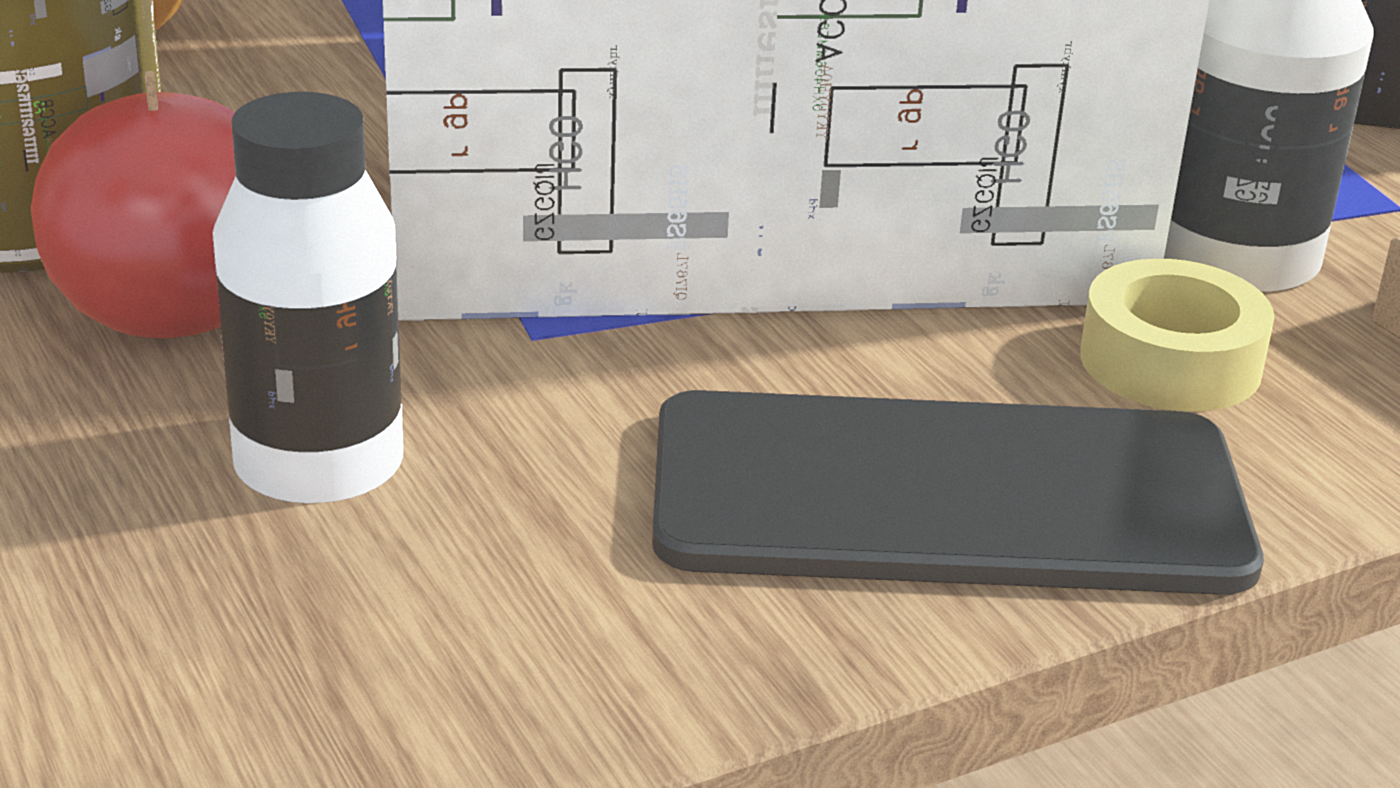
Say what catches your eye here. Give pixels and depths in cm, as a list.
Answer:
- phone (950, 493): 54.3 cm

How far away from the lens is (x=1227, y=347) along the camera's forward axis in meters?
0.586

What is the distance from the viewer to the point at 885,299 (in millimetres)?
628

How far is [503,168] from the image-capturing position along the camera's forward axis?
0.592m

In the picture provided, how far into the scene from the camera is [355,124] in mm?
508

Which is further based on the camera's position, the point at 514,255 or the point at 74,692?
the point at 514,255

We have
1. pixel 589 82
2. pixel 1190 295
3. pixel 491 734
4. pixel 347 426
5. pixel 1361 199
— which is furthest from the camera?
pixel 1361 199

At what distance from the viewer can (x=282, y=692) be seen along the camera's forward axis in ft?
1.583

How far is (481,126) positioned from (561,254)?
4.5 cm

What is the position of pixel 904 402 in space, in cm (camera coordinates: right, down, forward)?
(5.3, 0.2, 57.7)

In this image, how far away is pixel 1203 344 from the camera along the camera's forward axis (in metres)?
0.587

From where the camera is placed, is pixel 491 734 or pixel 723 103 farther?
pixel 723 103

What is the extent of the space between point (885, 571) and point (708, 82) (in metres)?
0.145

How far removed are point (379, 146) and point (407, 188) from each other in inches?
4.71

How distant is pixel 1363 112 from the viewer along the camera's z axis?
2.444 ft

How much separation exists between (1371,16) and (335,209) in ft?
1.260

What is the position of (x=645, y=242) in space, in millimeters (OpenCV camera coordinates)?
(-15, -42, 609)

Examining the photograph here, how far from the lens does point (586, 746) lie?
472 mm
